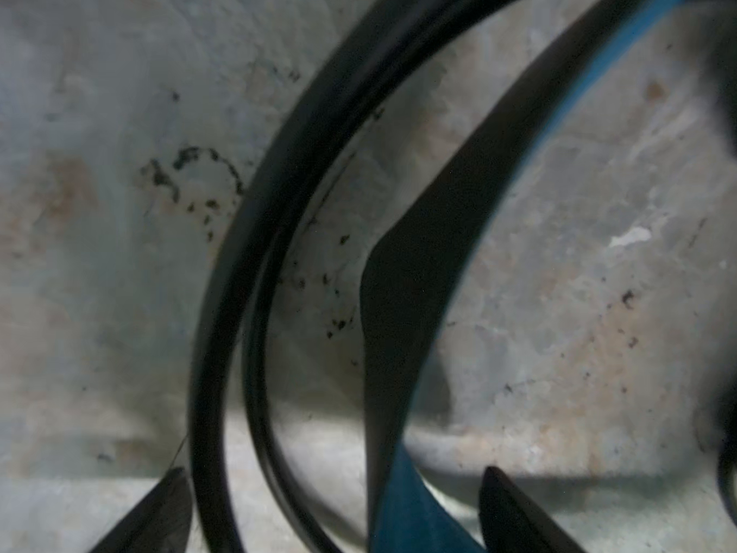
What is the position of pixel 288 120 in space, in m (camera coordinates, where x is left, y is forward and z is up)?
(0.017, 0.075, 0.030)

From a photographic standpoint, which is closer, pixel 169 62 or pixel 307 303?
pixel 169 62

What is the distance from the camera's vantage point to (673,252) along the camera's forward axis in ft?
0.35

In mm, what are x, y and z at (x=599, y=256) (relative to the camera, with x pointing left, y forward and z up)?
(-60, 103, 5)

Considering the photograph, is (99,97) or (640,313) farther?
(640,313)

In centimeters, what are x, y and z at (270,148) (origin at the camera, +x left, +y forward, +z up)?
(2.1, 7.6, 2.6)

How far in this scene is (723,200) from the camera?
105 mm

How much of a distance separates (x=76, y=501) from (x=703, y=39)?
0.619 ft

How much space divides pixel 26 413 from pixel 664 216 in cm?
16.9

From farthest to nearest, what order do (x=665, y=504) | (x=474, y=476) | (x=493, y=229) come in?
(x=665, y=504), (x=474, y=476), (x=493, y=229)

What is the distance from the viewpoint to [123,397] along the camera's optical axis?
0.09 meters

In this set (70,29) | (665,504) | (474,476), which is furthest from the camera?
(665,504)

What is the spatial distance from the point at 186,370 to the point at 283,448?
0.03 m

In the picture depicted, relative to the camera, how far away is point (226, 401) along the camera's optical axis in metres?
0.09

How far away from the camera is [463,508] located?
0.12 metres

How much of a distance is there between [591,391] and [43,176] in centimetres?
15.1

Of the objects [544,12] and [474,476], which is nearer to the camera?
[544,12]

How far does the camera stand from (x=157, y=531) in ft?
0.25

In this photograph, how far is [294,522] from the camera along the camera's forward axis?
0.346 ft

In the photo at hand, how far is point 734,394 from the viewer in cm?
12.9

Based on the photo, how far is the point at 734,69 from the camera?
94 mm

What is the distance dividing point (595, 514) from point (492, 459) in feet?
0.16
